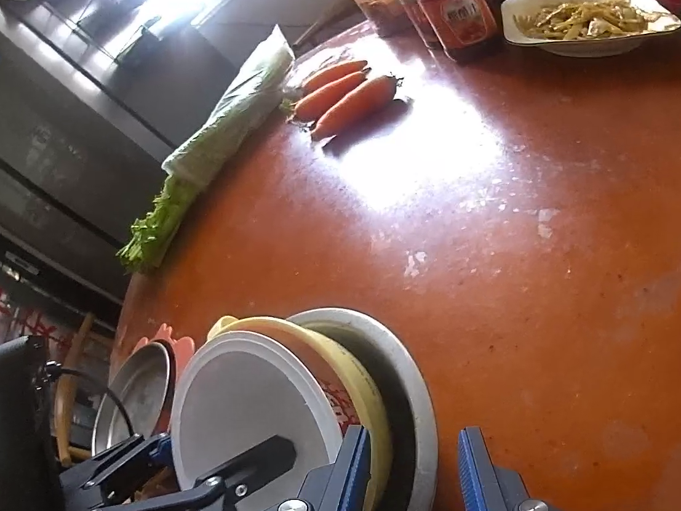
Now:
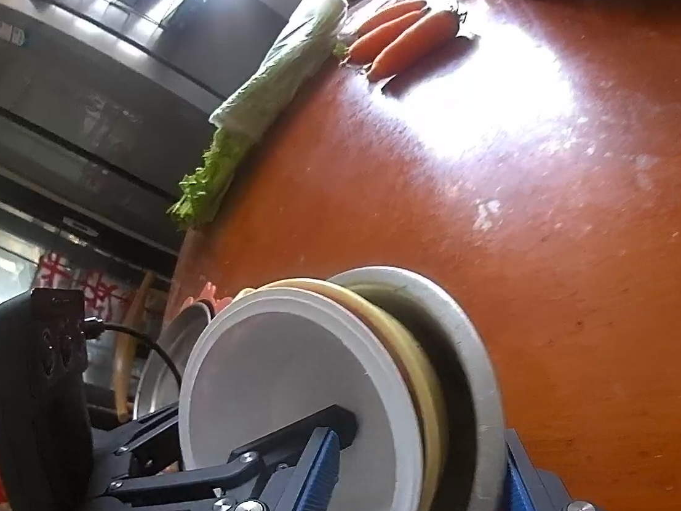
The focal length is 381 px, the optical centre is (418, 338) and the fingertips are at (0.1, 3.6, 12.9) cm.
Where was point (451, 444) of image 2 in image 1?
[394, 455]
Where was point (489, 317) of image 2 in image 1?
[418, 347]
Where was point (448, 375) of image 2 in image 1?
[390, 397]
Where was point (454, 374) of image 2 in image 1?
[396, 394]
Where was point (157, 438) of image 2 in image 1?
[119, 471]
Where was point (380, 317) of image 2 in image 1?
[336, 350]
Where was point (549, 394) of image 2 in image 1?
[468, 405]
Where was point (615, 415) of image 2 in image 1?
[524, 416]
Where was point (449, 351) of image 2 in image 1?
[391, 375]
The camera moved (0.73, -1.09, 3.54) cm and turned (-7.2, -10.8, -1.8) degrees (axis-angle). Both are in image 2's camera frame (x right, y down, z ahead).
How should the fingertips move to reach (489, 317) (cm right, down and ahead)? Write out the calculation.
Same point in image 1: (418, 347)
Lens distortion: too large to triangulate
Estimated depth: about 16.5 cm
Right of the camera = (x - centre x) * depth / focal length = (489 - 418) * 16.5 / 381 = 3.1 cm
Down from the camera = (y - centre y) * depth / focal length = (317 - 338) * 16.5 / 381 = -0.9 cm
Offset = (right, down, depth) - fingertips = (3.1, -0.9, 16.5) - (0.1, 3.6, 12.9) = (3.0, -4.5, 3.6) cm
Is that point where the fingertips would close? no
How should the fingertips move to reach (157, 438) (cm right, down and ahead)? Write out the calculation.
Same point in image 1: (119, 471)
Lens distortion: too large to triangulate
Estimated depth: about 15.3 cm
Right of the camera: about -13.0 cm
Down from the camera: about 5.0 cm
Offset = (right, down, depth) - fingertips = (-13.0, 5.0, 15.3) - (0.1, 3.6, 12.9) = (-13.1, 1.4, 2.4) cm
Is that point where the fingertips would close? no
